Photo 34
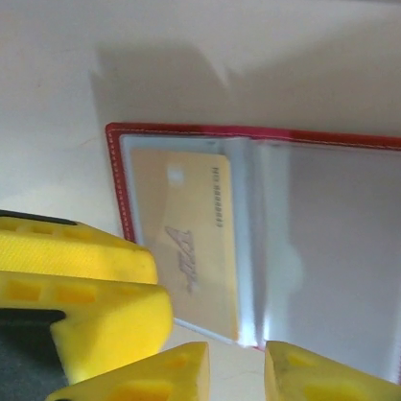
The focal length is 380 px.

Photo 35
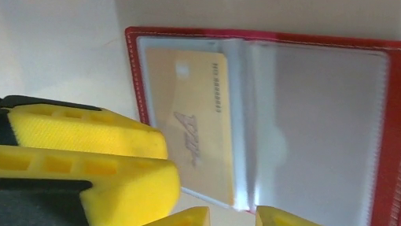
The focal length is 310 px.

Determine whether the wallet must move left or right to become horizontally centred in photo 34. left
